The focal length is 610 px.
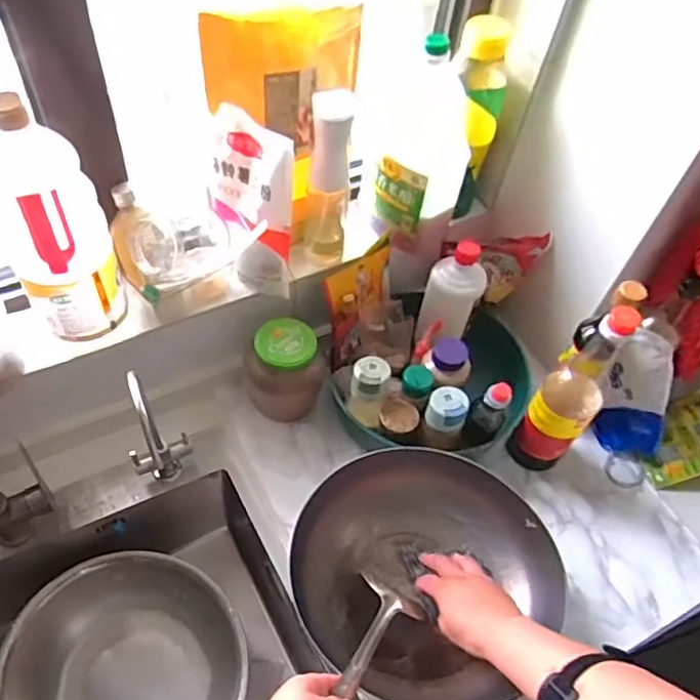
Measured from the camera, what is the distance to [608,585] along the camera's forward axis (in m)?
0.801

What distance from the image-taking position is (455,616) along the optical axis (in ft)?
2.085

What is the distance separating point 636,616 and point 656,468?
231mm

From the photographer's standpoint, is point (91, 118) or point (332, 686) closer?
point (332, 686)

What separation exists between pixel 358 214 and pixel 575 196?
297 millimetres

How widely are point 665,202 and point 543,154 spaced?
0.599ft

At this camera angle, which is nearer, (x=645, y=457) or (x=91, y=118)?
(x=91, y=118)

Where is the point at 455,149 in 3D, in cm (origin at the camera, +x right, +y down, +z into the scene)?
(12.5, -24.0, 84.3)

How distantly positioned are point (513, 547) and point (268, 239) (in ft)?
1.607

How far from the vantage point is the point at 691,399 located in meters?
0.955

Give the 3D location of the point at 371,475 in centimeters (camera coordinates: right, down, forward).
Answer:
(2.6, 16.7, 79.0)

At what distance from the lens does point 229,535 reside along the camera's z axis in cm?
94.7

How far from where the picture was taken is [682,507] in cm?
88.5

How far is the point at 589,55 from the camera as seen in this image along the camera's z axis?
825 mm

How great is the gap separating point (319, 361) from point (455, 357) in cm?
18.6

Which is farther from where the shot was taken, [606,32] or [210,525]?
[210,525]

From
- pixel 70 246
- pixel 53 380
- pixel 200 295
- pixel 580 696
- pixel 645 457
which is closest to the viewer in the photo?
pixel 580 696

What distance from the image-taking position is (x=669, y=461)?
0.927m

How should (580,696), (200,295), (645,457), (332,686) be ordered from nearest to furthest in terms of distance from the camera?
1. (580,696)
2. (332,686)
3. (200,295)
4. (645,457)

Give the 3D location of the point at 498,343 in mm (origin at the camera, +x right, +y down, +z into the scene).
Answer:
(214, 1, 949)

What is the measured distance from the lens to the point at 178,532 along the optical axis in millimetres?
934

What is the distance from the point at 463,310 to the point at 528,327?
0.161m

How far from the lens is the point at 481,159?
36.74 inches
